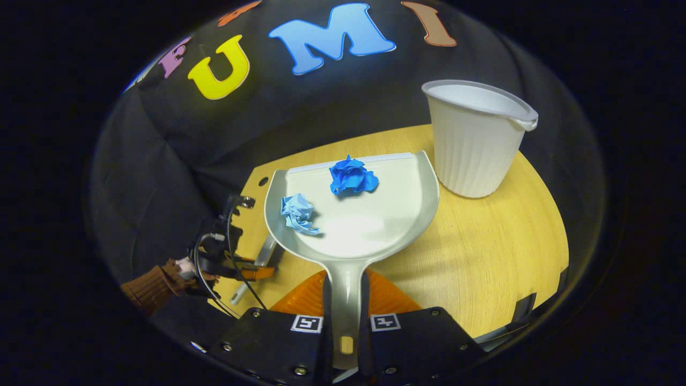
is the point at (441, 221) closer than 50 centimeters to the camera
(yes/no)
=> yes
Okay, the point at (484, 228) versus the point at (392, 131): which one's closer to the camera?
=> The point at (484, 228), I think.
How far is the point at (328, 268) from me, looking through this camera? No need to be exact.
=> It's 12 centimeters away.
Okay, the point at (247, 179) versus the point at (338, 112): which one's closer to the camera?
=> That's the point at (338, 112).
How far does the point at (484, 228) sit from the point at (247, 179)? No need to be exact.
=> I get 97 centimeters.
Not the pixel distance, the real one: how far is the point at (441, 221) from the point at (328, 268)? No need to be exact.
=> About 35 centimeters, straight-line.
